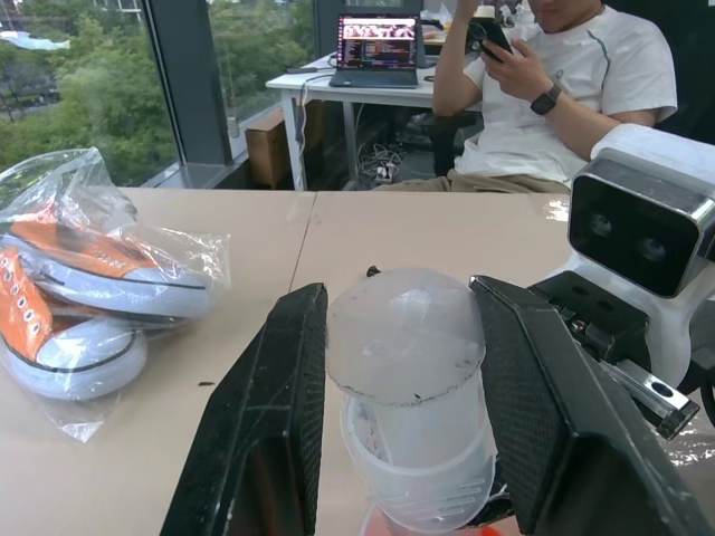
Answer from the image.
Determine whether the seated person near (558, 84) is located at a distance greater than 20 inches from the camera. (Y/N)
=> Y.
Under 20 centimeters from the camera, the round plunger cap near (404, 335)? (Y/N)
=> Y.
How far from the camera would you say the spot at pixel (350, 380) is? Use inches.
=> 3.9 inches.
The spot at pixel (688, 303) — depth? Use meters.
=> 0.150 meters.
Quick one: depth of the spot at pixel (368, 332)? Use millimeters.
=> 102 millimeters.
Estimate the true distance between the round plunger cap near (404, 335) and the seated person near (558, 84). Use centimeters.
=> 104.4 centimeters.
